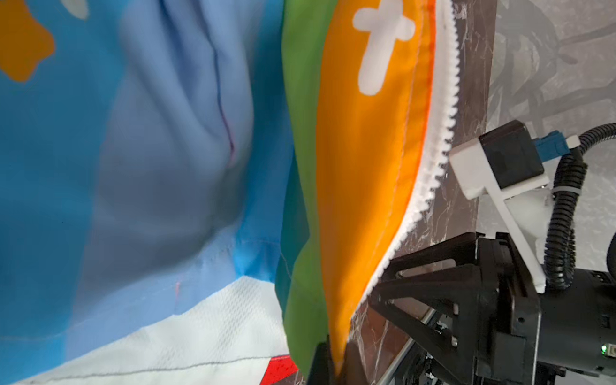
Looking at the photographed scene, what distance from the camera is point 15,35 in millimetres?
90

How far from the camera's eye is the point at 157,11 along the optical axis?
0.101 meters

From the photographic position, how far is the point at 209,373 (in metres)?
0.172

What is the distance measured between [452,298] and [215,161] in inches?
6.10

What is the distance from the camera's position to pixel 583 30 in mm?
480

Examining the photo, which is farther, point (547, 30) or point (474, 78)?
point (547, 30)

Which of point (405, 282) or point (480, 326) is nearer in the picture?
point (480, 326)

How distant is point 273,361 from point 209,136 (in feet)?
0.469

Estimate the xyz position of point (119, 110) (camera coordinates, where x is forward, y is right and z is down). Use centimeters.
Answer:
(10.4, -5.8, -2.4)

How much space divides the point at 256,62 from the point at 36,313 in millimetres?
109

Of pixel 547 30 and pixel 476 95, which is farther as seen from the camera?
pixel 547 30

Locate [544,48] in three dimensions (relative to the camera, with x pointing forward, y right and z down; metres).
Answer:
(0.519, 0.426, -0.242)

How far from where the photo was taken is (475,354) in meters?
0.183

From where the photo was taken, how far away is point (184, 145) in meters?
0.119

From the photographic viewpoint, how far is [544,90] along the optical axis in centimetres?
53.2

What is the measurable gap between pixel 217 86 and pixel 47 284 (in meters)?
0.081

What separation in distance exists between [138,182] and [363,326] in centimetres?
24.2

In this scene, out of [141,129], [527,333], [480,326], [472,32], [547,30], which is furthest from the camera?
[547,30]

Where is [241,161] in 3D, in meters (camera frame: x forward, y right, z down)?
(0.142, -0.029, -0.013)

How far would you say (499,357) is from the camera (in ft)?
0.550

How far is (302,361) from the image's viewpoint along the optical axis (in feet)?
0.396

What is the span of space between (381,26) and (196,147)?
0.077 metres

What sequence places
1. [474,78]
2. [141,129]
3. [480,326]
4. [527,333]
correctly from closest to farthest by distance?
[141,129]
[527,333]
[480,326]
[474,78]
